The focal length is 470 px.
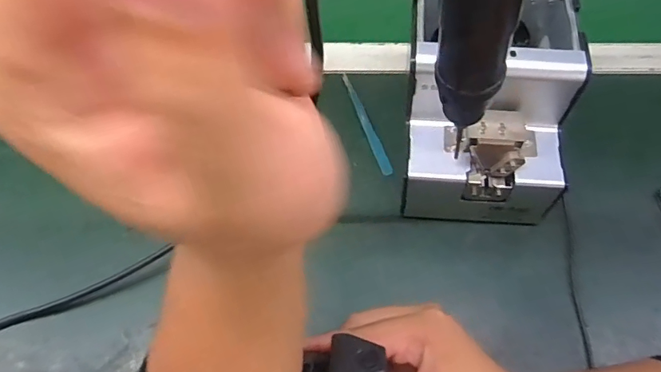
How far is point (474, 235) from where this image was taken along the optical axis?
0.419 meters

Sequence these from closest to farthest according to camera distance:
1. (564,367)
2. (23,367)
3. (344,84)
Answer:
(564,367), (23,367), (344,84)

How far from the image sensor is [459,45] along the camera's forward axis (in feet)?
0.622

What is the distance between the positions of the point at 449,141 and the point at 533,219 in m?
0.108

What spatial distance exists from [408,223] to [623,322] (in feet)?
0.643

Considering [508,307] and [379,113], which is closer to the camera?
[508,307]

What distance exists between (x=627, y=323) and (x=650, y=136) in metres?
0.235

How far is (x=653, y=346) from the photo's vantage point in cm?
35.7

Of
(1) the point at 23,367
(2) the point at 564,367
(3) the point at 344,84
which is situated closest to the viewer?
(2) the point at 564,367

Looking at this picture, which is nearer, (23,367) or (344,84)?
(23,367)

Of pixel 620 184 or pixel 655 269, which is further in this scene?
pixel 620 184

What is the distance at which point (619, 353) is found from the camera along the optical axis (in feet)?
1.167

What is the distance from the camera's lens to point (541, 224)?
0.406 meters

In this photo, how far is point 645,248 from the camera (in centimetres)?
38.8

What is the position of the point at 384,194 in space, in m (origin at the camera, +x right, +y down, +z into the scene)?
(0.052, 0.007, 0.434)

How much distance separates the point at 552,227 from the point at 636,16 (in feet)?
3.337

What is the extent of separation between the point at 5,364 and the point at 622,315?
497 millimetres

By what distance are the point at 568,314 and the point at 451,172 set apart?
15.7 cm

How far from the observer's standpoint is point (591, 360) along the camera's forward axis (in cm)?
35.5

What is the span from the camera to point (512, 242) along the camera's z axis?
1.347 ft

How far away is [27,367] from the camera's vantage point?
1.334 ft

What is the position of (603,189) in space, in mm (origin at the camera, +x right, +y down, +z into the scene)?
(259, 4, 415)

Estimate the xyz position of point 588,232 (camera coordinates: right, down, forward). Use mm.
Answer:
(233, 42, 399)
